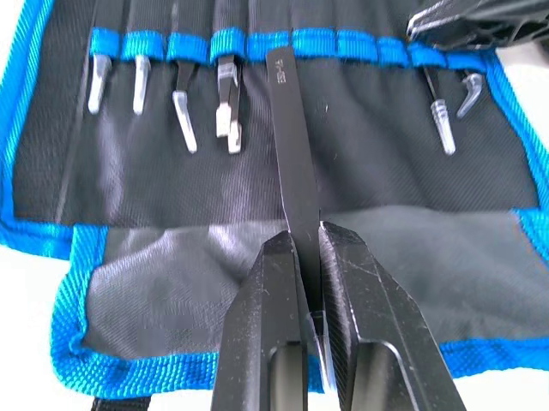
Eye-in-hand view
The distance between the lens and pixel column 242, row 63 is 14.6 cm.
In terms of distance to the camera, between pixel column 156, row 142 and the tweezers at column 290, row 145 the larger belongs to pixel column 156, row 142.
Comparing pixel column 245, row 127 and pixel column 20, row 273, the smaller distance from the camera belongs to pixel column 20, row 273.
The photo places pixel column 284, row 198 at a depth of 10.0 cm.
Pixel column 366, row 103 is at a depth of 14.7 cm.
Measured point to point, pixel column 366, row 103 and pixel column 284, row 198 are 7.4 cm apart.
